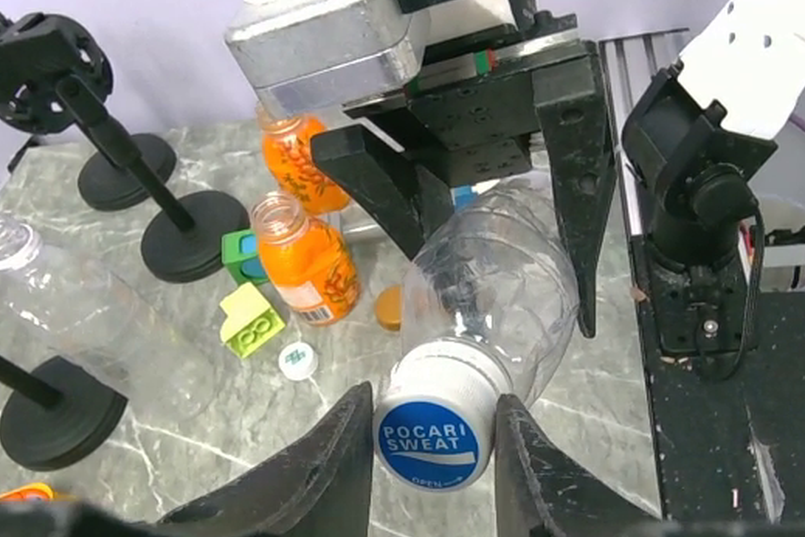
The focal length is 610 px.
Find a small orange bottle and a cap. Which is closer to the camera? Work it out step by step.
Small orange bottle: at (303, 252), depth ≈ 45.8 cm
Cap: at (433, 416), depth ≈ 13.7 cm
Comparison: 13.7 < 45.8
Closer to the camera: cap
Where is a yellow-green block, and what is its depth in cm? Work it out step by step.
Position in the image: (252, 323)
Opposite edges: (222, 339), (268, 302)
Apparent size = sqrt((268 - 222)^2 + (339 - 302)^2) = 59 px
Physical size ≈ 4.7 cm
Distance from the camera = focal length * physical size / apparent size = 610 * 4.7 / 59 = 48.6 cm
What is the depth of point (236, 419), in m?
0.487
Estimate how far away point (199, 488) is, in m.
0.461
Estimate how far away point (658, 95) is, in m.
0.384
